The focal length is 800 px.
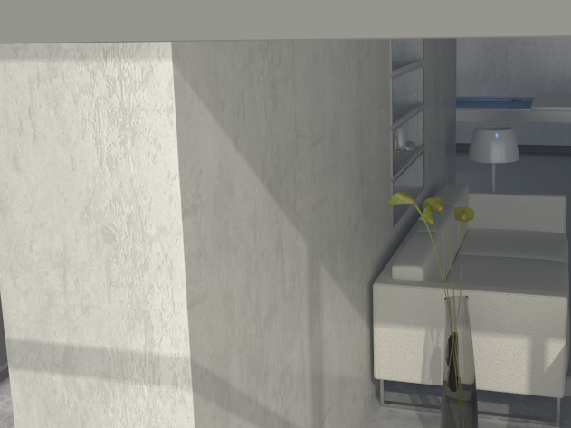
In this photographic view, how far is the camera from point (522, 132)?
30.9 ft

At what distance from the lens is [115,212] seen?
5.92 feet

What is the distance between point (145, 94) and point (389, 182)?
2248 mm

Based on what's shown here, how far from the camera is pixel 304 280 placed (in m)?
2.61

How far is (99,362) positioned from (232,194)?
0.50 m

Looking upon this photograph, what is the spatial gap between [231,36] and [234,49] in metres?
1.51

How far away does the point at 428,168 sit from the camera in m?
4.91

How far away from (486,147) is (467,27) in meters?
5.00

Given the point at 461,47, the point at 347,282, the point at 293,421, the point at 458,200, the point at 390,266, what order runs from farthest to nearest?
the point at 461,47
the point at 458,200
the point at 390,266
the point at 347,282
the point at 293,421

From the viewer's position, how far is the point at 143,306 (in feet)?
6.04

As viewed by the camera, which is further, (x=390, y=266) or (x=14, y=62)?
(x=390, y=266)

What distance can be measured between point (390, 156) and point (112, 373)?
219 centimetres

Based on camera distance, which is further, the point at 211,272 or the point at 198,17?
the point at 211,272

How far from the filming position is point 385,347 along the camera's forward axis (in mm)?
3482

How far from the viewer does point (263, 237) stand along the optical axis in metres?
2.23

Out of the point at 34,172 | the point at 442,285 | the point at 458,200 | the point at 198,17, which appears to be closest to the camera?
the point at 198,17

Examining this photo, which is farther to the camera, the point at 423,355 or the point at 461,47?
the point at 461,47

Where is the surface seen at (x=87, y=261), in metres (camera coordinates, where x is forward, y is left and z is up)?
(1.86, 0.45, -0.11)

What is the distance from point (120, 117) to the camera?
5.72 ft

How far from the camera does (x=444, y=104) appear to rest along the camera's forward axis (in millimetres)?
5468

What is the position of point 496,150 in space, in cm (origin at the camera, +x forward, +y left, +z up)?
(526, -141, 42)

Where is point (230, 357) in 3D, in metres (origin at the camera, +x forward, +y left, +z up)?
(2.05, 0.14, -0.36)

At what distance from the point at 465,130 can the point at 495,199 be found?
4.85 metres
